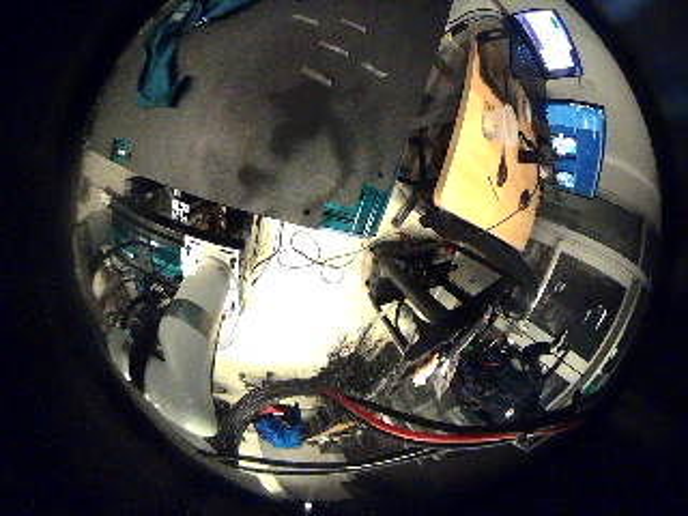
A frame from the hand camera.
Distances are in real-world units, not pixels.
Q1. Estimate the distance that separates the spot at (248, 332) and the spot at (293, 185).
A1. 169.2 cm

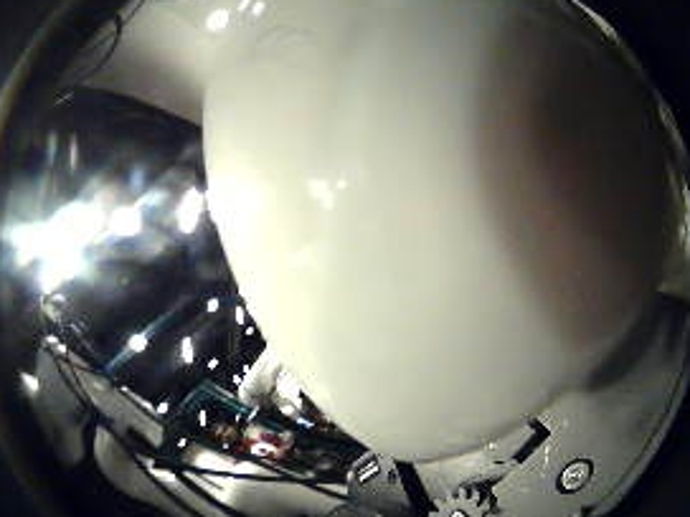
Q2. Estimate the distance that separates the spot at (216, 363) and the spot at (262, 361).
A2. 510.5 cm

